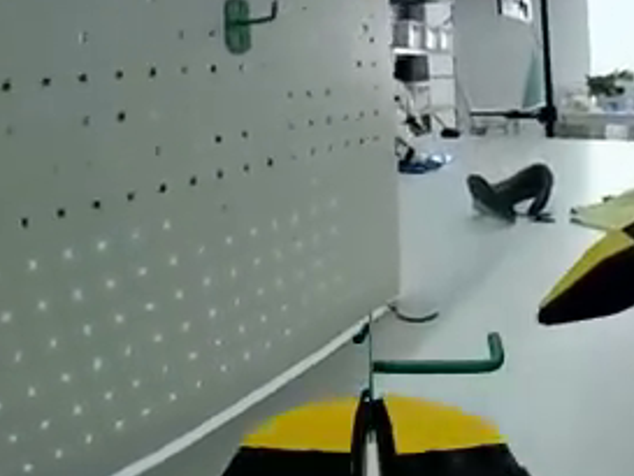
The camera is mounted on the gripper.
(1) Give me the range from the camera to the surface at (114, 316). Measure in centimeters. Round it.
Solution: Approximately 31cm.
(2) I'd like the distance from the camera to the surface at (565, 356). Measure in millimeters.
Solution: Approximately 429mm.
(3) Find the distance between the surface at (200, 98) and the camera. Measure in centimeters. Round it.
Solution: Approximately 33cm.
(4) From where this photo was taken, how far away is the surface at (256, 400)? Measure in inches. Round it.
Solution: Approximately 17in.
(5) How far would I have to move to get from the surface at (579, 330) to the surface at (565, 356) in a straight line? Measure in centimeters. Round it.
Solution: Approximately 6cm.
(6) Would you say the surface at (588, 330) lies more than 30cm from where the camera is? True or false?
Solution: True.
